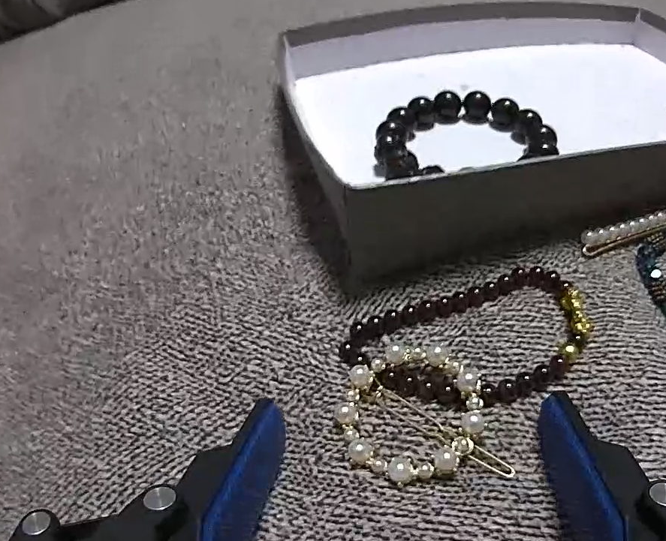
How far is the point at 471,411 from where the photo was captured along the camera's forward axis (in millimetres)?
111

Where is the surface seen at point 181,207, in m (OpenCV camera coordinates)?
(-0.066, -0.027, 0.192)

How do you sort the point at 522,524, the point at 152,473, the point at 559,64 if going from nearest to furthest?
1. the point at 522,524
2. the point at 152,473
3. the point at 559,64

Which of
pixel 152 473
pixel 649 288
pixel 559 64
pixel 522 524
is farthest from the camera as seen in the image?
pixel 559 64

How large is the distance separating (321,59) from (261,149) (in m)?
0.096

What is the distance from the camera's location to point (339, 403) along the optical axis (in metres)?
0.120

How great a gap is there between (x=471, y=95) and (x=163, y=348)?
0.178 meters

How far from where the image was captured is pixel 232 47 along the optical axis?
0.343 metres

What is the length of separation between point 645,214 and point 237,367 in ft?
0.532

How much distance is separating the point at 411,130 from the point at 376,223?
92mm

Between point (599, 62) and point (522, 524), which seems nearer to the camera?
point (522, 524)

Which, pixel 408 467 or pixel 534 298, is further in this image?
pixel 534 298

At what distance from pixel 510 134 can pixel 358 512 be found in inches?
7.07

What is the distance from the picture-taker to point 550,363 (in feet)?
0.384

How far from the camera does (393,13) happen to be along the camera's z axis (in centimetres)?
26.0

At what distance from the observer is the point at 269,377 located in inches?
5.07

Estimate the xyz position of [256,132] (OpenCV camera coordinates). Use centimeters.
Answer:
(-4.1, -7.1, 23.1)

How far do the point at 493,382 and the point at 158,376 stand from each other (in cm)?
9.9

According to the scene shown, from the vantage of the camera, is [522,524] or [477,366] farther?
[477,366]

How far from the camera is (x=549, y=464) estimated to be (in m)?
0.092

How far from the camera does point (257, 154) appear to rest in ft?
0.701

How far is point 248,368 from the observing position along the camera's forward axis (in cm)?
13.1

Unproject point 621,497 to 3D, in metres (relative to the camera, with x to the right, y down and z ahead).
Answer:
(0.048, 0.040, 0.061)
